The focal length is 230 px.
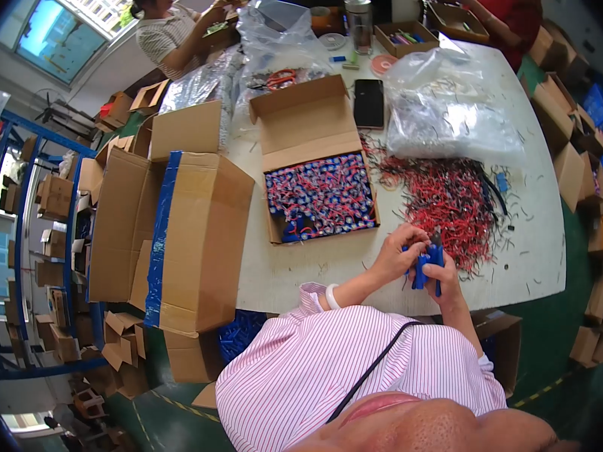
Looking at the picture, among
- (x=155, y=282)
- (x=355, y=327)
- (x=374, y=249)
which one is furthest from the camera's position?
(x=374, y=249)

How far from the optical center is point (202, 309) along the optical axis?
383 mm

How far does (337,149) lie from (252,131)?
0.862ft

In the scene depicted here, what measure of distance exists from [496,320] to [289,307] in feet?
2.57

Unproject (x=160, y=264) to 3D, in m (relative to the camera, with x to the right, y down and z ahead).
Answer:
(-0.268, 0.073, 0.380)

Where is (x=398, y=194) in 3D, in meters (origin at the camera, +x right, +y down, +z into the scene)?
(0.207, -0.068, 0.466)

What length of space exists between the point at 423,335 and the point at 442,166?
36.3cm

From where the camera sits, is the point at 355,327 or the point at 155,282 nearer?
the point at 355,327

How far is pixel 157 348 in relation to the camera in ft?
5.11

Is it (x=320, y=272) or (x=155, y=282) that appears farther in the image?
(x=320, y=272)

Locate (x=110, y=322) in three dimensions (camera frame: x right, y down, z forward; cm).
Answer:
(-178.3, 91.0, 148.5)

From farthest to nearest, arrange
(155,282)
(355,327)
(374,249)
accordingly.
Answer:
(374,249), (155,282), (355,327)

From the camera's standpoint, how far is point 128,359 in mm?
1344

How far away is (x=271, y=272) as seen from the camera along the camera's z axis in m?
0.51

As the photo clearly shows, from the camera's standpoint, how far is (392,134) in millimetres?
444

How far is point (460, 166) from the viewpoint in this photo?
42.2 cm

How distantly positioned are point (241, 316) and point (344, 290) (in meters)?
0.54

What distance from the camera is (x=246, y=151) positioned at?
1.908ft

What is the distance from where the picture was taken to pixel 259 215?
54.1 cm

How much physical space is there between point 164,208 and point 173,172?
0.237ft

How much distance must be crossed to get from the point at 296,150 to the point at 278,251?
0.733 feet

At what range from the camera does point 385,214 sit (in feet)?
1.54
